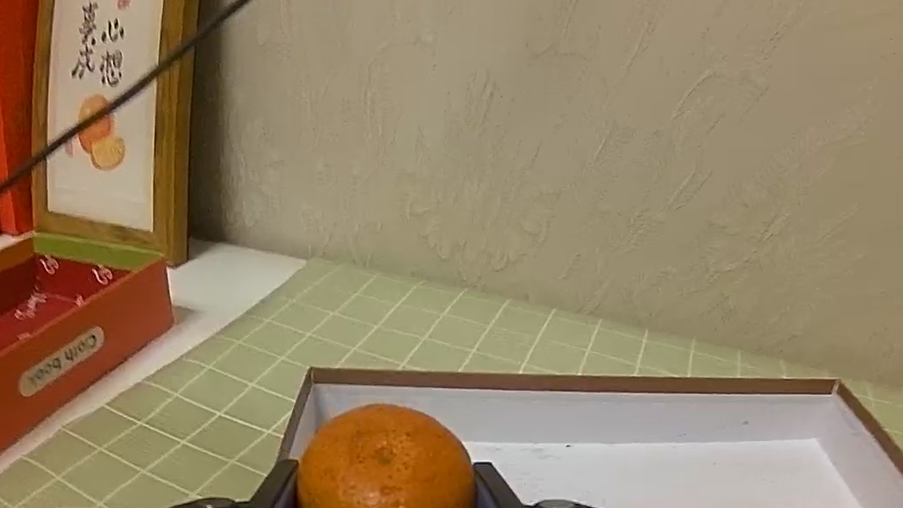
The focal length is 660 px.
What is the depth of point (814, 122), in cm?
39.7
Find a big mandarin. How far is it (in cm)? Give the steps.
Position in the image: (387, 500)
Opposite edges: (296, 493), (474, 493)
Apparent size = 474 - 296 = 178 px
True size ~ 3.7 cm
Distance = focal length * true size / apparent size = 660 * 3.7 / 178 = 13.7 cm
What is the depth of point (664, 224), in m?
0.48
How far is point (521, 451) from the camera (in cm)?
36.2
